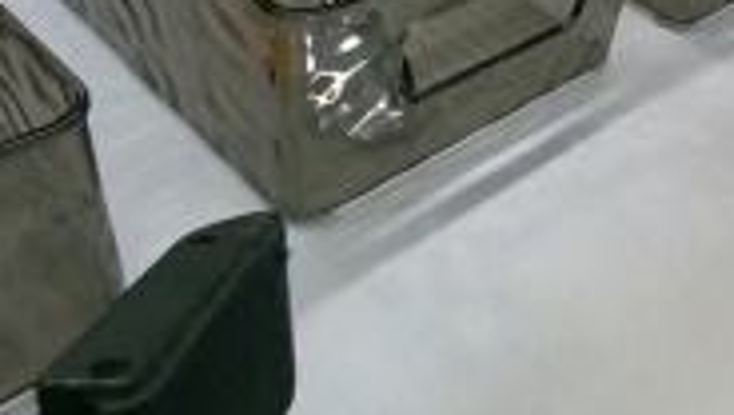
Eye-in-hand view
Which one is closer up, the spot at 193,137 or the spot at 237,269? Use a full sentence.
Of the spot at 193,137 and the spot at 237,269, the shallower in depth is the spot at 237,269.
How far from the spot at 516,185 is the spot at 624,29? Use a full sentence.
Measured in 3D, the distance from the spot at 624,29 to the spot at 516,185 is 109 mm.
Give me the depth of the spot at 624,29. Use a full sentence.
The photo places the spot at 624,29 at a depth of 347 mm.
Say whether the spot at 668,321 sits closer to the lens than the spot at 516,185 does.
Yes.
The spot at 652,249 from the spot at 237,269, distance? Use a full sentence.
The direct distance between the spot at 652,249 and the spot at 237,269 works out to 205 mm.
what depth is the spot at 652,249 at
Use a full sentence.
The spot at 652,249 appears at a camera distance of 265 mm.
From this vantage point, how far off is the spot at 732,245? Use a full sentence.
The spot at 732,245 sits 266 mm from the camera.
